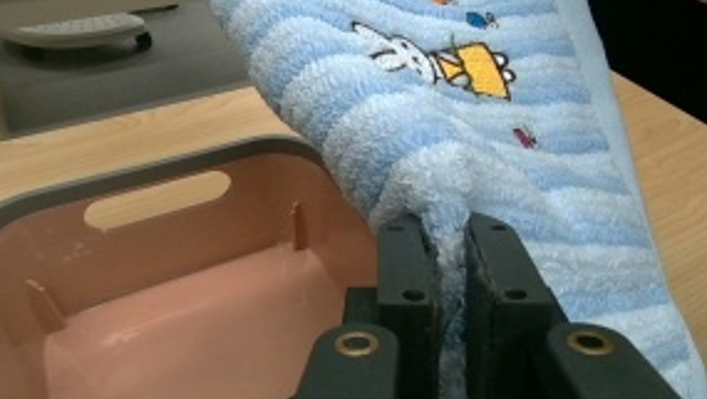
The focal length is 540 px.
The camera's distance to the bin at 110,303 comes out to 34.4 centimeters.
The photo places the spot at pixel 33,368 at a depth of 29.5 centimeters.
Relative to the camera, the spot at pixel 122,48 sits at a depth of 188.0 centimeters.
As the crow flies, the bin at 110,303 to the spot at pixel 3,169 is 19.1 centimeters.
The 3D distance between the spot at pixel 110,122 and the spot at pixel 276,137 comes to 24.5 centimeters.
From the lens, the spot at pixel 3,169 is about 45.3 centimeters away.
